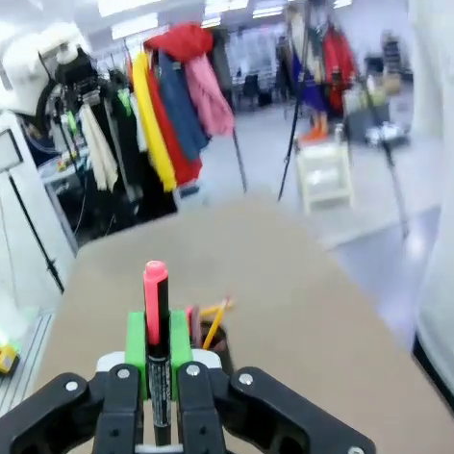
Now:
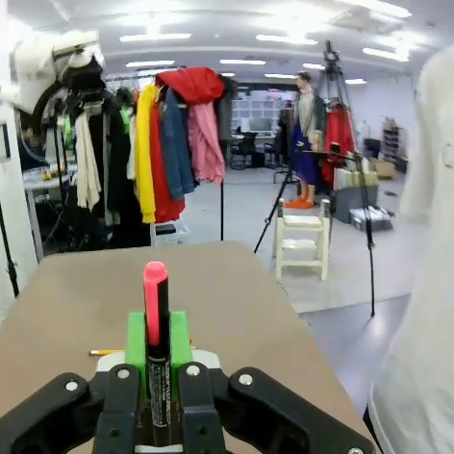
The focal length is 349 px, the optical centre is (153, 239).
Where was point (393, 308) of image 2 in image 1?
[425, 223]
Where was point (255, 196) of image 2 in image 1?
[269, 136]
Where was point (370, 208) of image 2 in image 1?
[384, 127]
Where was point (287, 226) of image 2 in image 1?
[307, 162]
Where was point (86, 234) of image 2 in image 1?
[112, 214]
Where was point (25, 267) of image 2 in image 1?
[63, 262]
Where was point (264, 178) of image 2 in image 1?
[274, 117]
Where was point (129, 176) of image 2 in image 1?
[141, 149]
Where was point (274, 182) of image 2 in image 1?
[285, 119]
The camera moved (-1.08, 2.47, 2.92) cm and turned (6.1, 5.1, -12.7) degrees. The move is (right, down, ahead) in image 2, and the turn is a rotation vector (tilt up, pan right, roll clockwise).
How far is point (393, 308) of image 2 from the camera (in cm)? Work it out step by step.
In image 1: (425, 223)
Lens distortion: too large to triangulate
Depth ≈ 208.9 cm
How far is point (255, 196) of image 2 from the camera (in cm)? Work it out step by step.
In image 1: (269, 136)
Lens distortion: too large to triangulate
Depth ≈ 475.9 cm
